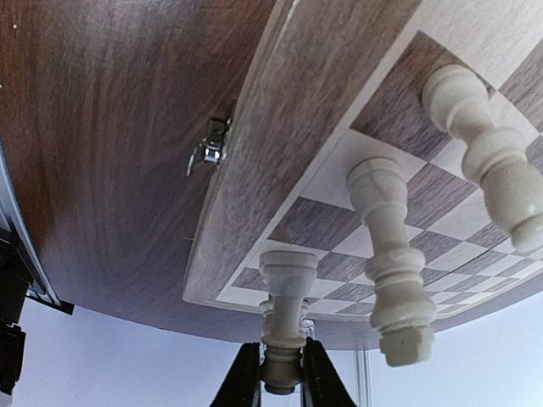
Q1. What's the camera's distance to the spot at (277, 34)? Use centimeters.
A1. 5.2 centimeters.

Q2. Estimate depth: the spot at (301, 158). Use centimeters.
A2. 7.9 centimeters.

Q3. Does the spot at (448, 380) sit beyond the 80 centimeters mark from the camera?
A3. No.

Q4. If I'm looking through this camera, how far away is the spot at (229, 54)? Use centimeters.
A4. 7.7 centimeters.

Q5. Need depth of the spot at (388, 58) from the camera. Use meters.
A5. 0.053 meters.

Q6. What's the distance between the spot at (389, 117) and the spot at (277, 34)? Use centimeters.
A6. 3.4 centimeters.

